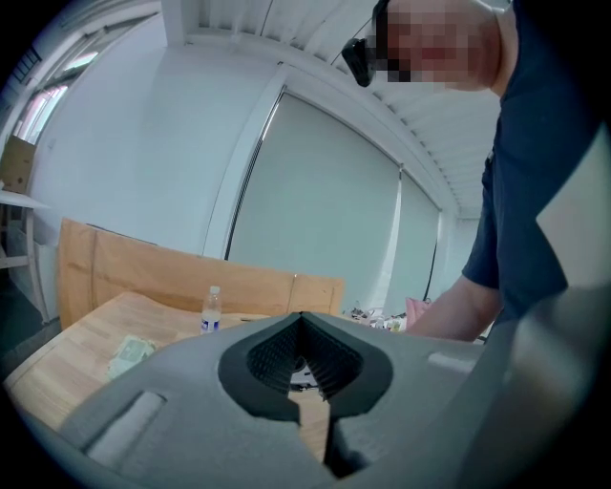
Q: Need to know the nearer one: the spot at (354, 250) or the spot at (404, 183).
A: spot at (354, 250)
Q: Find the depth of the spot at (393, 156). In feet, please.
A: 5.3
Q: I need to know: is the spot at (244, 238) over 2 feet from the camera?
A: yes
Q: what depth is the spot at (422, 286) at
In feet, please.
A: 7.3
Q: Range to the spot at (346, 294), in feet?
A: 4.6
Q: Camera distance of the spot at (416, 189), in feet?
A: 6.5
